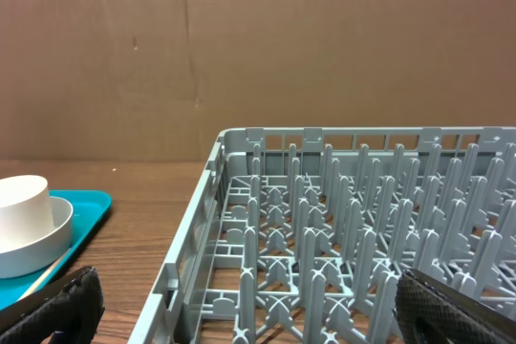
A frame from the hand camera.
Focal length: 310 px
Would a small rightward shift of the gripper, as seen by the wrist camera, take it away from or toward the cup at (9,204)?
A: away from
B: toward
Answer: A: away from
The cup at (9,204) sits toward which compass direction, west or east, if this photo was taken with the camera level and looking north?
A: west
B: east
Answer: A: west
